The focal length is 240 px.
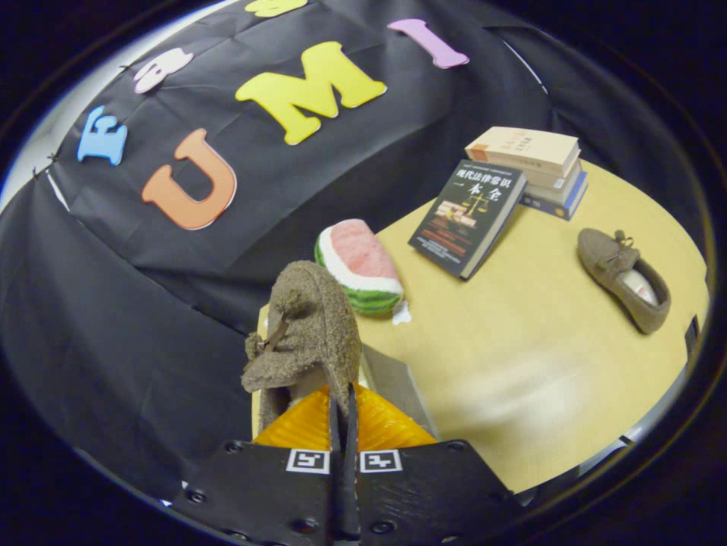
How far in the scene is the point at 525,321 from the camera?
0.324m

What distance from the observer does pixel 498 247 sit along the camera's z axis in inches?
17.75

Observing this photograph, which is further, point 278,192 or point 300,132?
point 278,192

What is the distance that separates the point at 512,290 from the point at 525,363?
0.153 meters

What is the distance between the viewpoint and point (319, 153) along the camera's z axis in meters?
0.608

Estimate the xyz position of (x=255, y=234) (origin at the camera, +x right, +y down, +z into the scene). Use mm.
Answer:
(-345, -142, 722)

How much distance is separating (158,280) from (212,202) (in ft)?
1.527

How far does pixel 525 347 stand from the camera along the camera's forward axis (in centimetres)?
29.6

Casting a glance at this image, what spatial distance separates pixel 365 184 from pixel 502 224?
17.05 inches

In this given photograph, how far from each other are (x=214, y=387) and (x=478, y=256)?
40.91 inches

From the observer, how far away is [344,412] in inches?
4.01

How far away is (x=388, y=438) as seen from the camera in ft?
0.253

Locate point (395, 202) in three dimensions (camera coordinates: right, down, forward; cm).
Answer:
(10.4, -25.8, 74.4)

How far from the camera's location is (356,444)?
7.2 cm

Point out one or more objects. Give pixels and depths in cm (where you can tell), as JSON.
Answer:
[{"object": "plush watermelon slice", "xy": [359, 268], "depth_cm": 45.6}, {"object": "small bow", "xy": [269, 344]}, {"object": "dark paperback", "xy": [466, 216], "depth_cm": 45.3}, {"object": "pale wooden table", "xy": [528, 364], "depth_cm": 27.5}]

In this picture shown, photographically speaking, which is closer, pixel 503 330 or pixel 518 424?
pixel 518 424

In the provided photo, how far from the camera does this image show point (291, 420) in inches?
3.52

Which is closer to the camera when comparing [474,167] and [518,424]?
[518,424]
